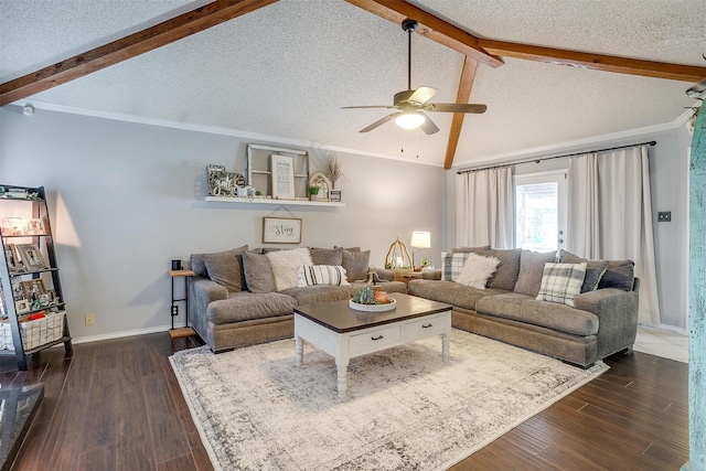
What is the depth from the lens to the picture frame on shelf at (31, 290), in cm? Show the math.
Edges: (22, 288), (45, 288)
Physical size across the view ≈ 22.1 cm
Size in the image = 45 - 22 = 23 px
Focal length ≈ 350 px
Distance from the camera = focal length × physical size / size in the image = 350 × 22.1 / 23 = 336.3 cm
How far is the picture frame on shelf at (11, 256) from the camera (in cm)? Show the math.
Edges: (7, 244), (15, 272)
Physical size across the view ≈ 25.7 cm
Size in the image = √((15 - 7)² + (272 - 244)²) = 29 px
Distance from the camera = focal length × physical size / size in the image = 350 × 25.7 / 29 = 310.2 cm
